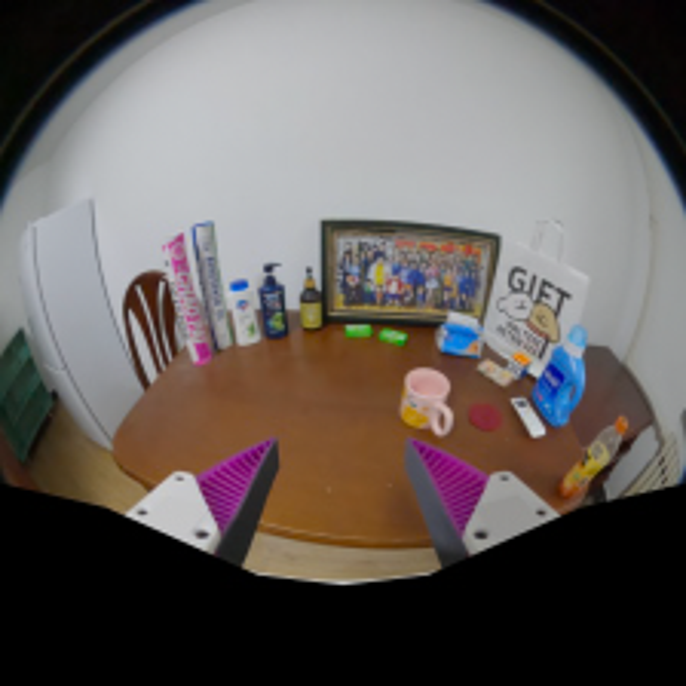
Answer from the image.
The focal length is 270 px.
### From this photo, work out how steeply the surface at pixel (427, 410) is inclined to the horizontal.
89 deg.

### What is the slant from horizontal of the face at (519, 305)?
86 deg.

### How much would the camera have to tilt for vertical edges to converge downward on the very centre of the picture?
58 deg.

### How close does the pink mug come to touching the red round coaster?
6 cm.

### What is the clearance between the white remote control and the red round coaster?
5 cm.

